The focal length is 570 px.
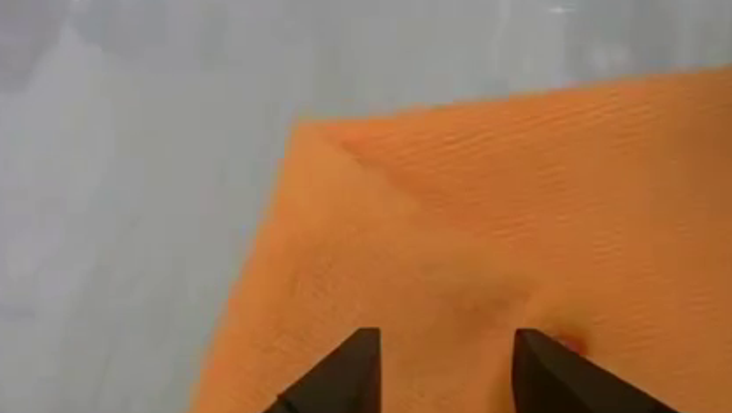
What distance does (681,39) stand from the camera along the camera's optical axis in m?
0.160

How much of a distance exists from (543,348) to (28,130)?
17.6 centimetres

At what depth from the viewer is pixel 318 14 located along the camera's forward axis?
189 mm

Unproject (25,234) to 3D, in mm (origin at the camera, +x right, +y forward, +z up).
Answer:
(-101, 174, -9)

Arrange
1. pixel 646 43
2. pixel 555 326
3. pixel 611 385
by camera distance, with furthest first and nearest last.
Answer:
pixel 646 43
pixel 555 326
pixel 611 385

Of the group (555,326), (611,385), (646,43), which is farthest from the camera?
(646,43)

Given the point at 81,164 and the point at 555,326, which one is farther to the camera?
the point at 81,164

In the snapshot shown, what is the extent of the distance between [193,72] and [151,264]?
64 mm

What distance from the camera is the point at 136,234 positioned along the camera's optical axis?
0.168m

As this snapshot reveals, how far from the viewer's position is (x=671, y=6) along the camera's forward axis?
0.165m

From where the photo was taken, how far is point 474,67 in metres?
0.170

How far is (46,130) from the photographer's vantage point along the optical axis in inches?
7.43

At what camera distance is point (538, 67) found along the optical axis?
0.543ft

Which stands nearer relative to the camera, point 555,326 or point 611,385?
point 611,385

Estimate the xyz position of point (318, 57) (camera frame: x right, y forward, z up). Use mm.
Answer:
(-14, 182, 46)

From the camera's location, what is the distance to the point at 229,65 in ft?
0.613

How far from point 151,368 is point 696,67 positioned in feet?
0.557

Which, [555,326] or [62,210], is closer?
[555,326]

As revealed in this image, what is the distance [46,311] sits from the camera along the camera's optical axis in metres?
0.163

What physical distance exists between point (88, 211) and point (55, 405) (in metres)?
0.056

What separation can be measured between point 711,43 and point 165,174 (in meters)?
0.163

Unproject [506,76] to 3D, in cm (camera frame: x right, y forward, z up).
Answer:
(4.1, 16.6, 3.7)

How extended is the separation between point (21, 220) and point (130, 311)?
49 mm
